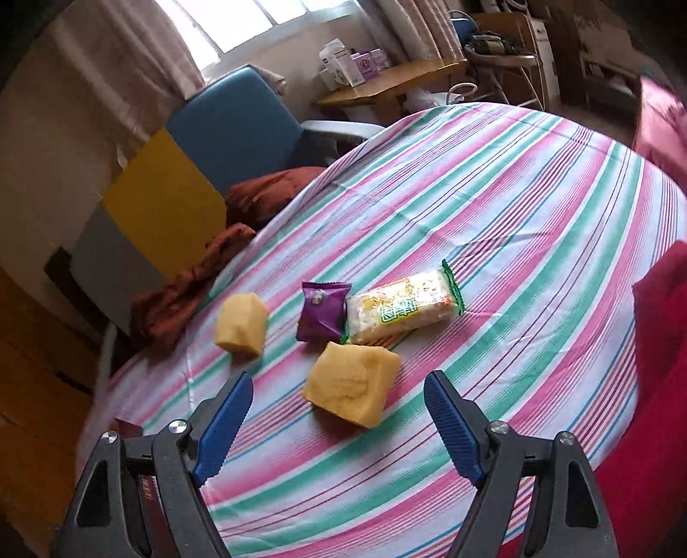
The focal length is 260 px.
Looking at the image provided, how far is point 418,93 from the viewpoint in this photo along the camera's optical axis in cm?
69.3

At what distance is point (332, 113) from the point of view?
102.6 centimetres

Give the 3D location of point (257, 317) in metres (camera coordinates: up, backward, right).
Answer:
(-0.020, -0.296, -0.092)

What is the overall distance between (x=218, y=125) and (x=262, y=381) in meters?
0.869

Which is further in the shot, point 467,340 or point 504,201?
point 504,201

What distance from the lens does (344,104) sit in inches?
29.85

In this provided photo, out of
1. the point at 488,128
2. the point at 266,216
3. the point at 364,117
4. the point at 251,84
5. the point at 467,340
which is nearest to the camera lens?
the point at 467,340

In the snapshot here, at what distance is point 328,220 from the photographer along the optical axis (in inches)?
14.43

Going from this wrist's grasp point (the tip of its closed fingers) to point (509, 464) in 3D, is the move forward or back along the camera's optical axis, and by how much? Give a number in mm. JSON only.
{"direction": "back", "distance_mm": 78}

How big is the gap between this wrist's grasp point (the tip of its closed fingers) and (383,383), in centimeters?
6.0

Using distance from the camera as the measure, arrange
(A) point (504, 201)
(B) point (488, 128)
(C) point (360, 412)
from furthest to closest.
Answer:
(B) point (488, 128)
(A) point (504, 201)
(C) point (360, 412)

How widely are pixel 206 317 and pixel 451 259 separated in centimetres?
35.6

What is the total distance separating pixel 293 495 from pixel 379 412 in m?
0.109

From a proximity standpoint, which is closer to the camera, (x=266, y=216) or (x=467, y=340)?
(x=467, y=340)

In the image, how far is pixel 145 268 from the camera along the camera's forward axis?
2.667 ft

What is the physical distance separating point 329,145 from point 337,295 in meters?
1.131

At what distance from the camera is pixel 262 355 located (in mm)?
284

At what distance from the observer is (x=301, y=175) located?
587mm

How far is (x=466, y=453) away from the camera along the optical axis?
67mm

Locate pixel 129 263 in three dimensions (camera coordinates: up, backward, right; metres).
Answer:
(0.140, -0.780, -0.802)

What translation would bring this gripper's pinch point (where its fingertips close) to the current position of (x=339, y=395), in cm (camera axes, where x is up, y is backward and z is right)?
(-3.3, -5.3, 0.0)

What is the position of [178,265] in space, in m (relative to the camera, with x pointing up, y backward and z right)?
(0.132, -0.858, -0.597)

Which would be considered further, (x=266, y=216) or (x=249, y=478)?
(x=266, y=216)

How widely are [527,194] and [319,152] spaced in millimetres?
797

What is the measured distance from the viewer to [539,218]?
8.08 inches

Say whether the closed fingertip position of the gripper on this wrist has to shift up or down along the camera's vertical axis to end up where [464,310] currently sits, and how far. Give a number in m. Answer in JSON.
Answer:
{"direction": "up", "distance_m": 0.028}

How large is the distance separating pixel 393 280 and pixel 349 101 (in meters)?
0.811
